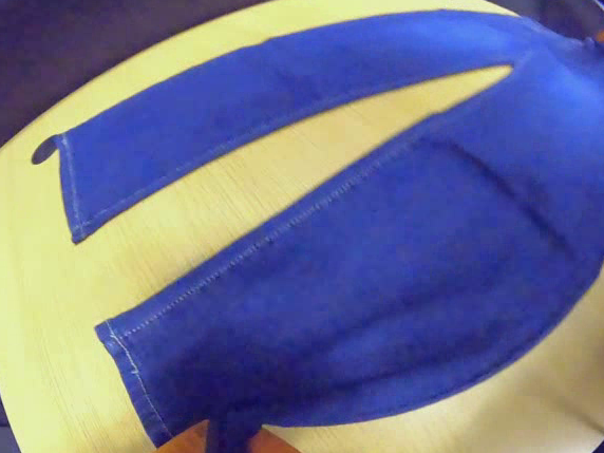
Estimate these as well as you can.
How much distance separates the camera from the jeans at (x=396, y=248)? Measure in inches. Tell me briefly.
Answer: Depth: 7.6 inches.
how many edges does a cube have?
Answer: a cube has twelve edges.
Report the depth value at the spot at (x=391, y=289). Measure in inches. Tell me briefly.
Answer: I'd say 7.1 inches.
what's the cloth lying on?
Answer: a light wooden tabletop
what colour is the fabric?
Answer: dark blue
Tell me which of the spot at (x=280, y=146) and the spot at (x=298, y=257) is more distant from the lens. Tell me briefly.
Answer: The spot at (x=280, y=146) is further away.
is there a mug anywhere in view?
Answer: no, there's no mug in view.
